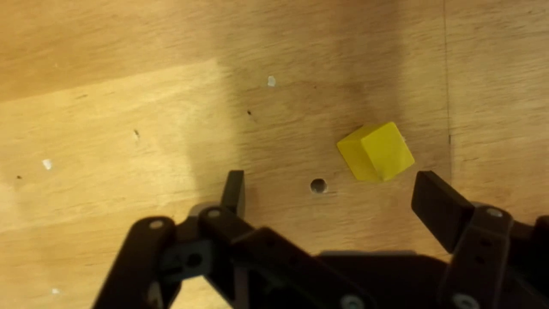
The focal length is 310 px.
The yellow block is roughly 0.035 m across.
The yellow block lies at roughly 0.166 m from the camera.
